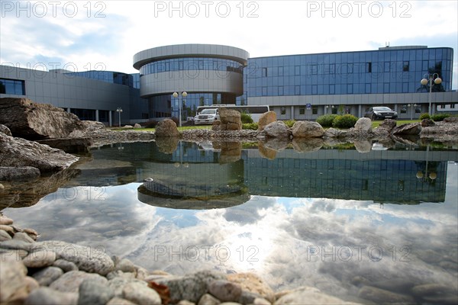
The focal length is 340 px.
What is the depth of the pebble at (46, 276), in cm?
293.9
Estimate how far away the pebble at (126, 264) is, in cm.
327.0
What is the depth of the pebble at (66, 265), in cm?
309.6
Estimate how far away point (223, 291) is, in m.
2.635
